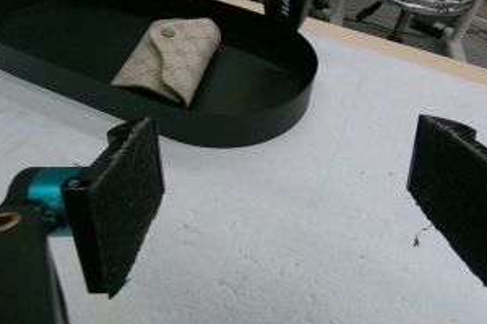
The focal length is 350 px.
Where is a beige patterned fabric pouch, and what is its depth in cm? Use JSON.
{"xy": [163, 68], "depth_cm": 24.8}
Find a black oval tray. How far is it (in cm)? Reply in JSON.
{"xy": [60, 21], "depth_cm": 33.6}
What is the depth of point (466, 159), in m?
0.084
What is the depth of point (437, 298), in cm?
18.3
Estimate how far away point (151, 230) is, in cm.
19.4
